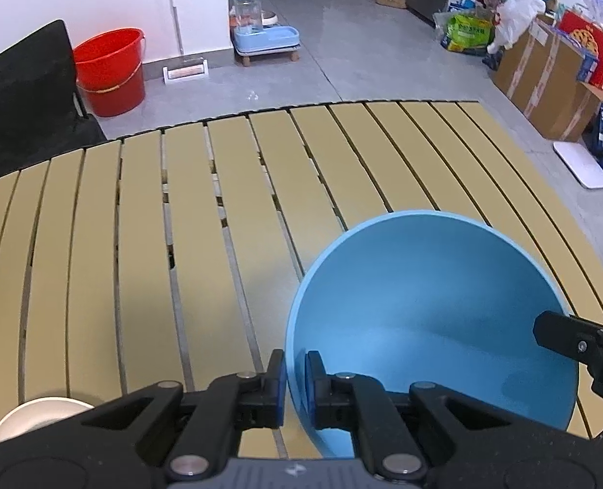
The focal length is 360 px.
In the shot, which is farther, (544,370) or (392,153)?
(392,153)

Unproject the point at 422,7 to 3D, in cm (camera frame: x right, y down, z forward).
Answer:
(85.9, -172.4, 210.3)

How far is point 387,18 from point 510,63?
0.993 m

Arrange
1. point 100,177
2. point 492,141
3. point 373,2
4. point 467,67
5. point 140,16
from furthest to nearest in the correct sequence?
point 373,2 → point 467,67 → point 140,16 → point 492,141 → point 100,177

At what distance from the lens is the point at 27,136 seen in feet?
2.256

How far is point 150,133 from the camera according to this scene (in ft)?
1.464

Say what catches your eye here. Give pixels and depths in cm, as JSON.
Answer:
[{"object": "white dish", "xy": [36, 415], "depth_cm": 21.6}, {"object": "big bowl", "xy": [435, 315], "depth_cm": 20.0}, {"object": "slatted worktop", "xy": [221, 218], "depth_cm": 37.4}]

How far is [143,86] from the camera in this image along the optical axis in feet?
4.283

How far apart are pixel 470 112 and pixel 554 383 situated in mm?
507

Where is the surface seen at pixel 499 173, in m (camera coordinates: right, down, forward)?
(0.271, -0.102, 0.441)

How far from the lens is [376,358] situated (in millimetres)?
202

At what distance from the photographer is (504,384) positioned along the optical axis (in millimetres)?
170

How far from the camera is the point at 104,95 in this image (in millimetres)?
1160

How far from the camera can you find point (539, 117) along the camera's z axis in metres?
1.384

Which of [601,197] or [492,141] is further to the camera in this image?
[601,197]

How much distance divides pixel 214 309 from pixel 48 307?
178 mm

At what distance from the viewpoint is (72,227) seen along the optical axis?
0.355m

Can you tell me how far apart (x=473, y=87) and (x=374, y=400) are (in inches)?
75.88
